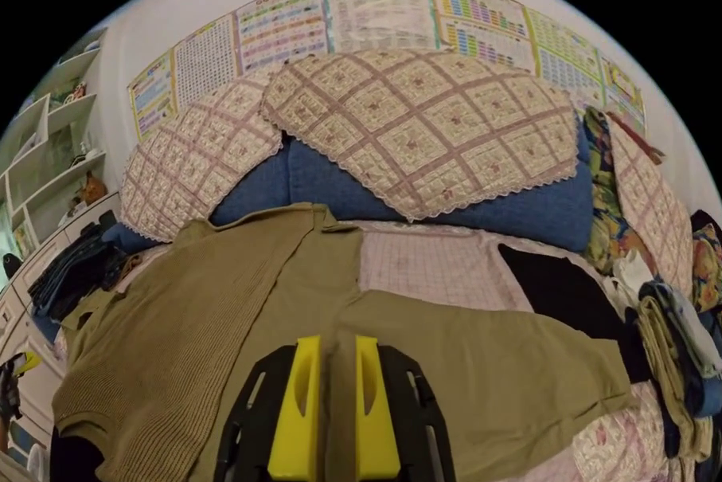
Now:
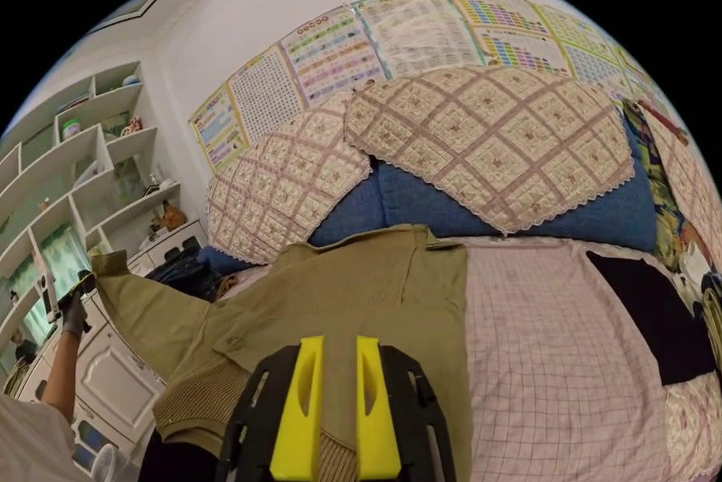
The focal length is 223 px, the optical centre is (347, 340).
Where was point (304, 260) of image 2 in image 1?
[202, 238]
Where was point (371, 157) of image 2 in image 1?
[283, 132]
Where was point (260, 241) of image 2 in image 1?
[165, 217]
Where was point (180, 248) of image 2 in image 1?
[96, 223]
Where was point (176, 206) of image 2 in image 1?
[98, 178]
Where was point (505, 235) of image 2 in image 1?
[410, 221]
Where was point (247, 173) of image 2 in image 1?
[163, 145]
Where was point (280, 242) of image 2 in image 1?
[183, 219]
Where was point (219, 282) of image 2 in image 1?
[123, 262]
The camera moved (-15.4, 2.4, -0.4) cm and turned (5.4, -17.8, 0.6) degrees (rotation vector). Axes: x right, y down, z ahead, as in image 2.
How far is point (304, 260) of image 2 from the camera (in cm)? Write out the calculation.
Match in image 1: (202, 238)
Lens distortion: too large to triangulate
Estimated depth ≈ 96.3 cm
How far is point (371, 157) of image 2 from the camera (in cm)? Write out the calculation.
Match in image 1: (283, 132)
Lens distortion: too large to triangulate
Estimated depth ≈ 81.8 cm
